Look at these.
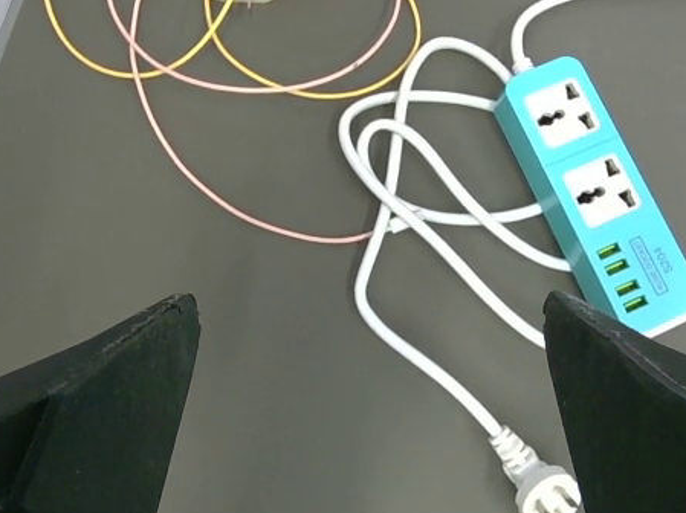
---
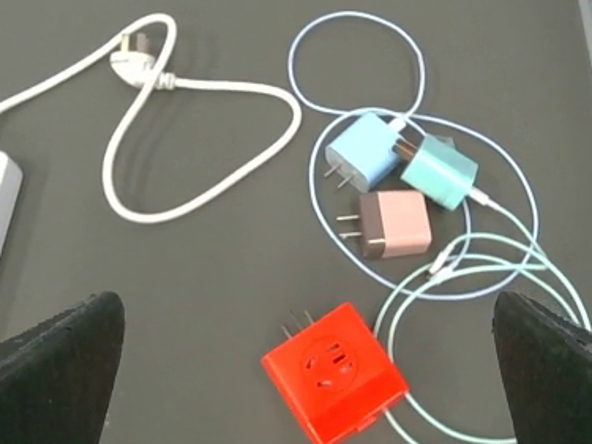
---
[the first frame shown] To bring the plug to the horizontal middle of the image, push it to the left.
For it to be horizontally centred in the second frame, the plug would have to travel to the left.
